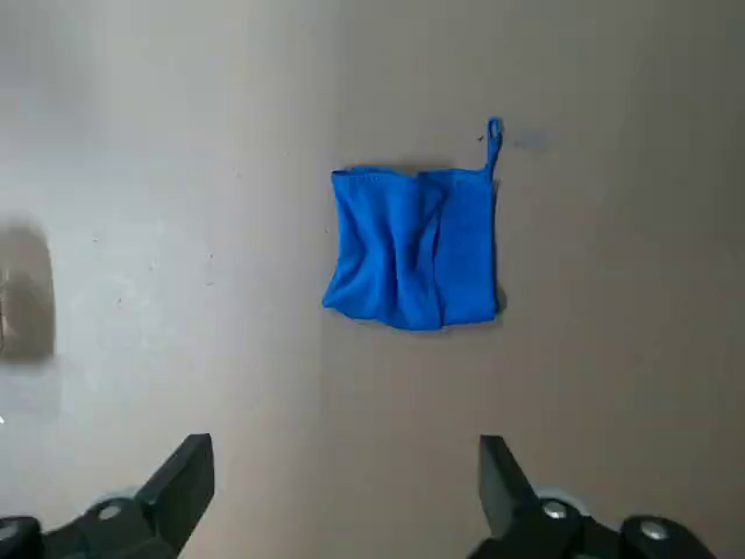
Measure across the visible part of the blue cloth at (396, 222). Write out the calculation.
Physical size: about 14.2 cm
Edges: (339, 221), (493, 225)
Size in pixels = sqrt((493 - 339)^2 + (225 - 221)^2) = 154 px
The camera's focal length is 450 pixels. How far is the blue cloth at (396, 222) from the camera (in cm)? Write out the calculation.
Depth = focal length * physical size / size in pixels = 450 * 14.2 / 154 = 41.5 cm
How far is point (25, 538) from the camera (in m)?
0.093
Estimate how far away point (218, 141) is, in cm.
41.3
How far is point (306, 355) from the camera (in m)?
0.458
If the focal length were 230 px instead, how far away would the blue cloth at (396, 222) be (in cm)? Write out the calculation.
Depth = focal length * physical size / size in pixels = 230 * 14.2 / 154 = 21.2 cm
